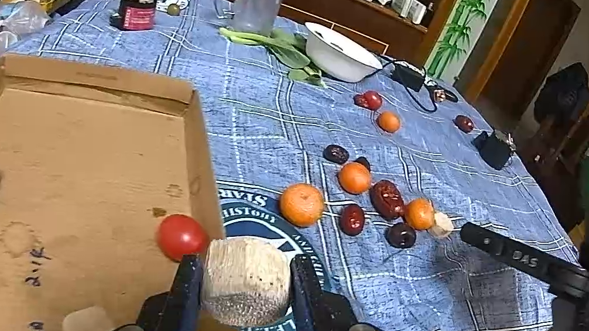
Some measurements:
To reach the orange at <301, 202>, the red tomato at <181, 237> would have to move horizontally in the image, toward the right.
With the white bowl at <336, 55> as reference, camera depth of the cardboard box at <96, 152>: closer.
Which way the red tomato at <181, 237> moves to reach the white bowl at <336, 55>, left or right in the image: right.
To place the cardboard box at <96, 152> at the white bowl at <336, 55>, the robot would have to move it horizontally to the right in the image.
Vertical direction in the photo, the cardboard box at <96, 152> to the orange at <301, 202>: down.
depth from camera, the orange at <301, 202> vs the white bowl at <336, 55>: closer
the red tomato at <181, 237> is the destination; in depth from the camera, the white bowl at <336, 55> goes closer
